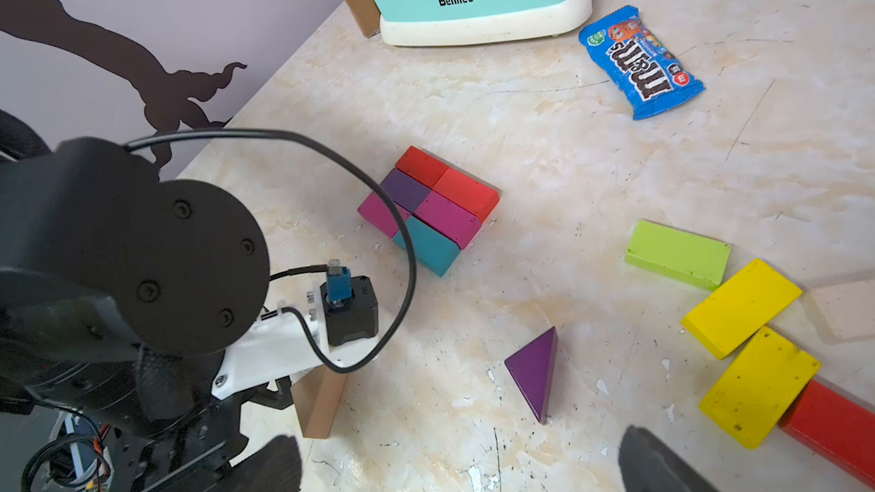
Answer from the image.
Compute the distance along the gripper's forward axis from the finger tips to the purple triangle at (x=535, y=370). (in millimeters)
115 millimeters
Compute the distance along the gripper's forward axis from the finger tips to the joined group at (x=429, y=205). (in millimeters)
262 millimeters
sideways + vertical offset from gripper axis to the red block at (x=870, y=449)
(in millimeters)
right: 208 millimeters; down: 78 millimeters
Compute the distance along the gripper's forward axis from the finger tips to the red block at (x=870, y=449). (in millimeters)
58 millimeters
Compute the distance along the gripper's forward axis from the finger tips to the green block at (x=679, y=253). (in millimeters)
162 millimeters
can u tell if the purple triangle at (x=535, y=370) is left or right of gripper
right
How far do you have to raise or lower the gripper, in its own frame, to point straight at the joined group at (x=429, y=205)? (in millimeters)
down: 32 millimeters
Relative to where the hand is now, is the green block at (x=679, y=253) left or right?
right
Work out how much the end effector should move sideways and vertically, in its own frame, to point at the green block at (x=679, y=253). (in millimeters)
right: 154 millimeters; down: 28 millimeters
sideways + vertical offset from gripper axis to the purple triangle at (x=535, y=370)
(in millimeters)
right: 49 millimeters; down: 84 millimeters
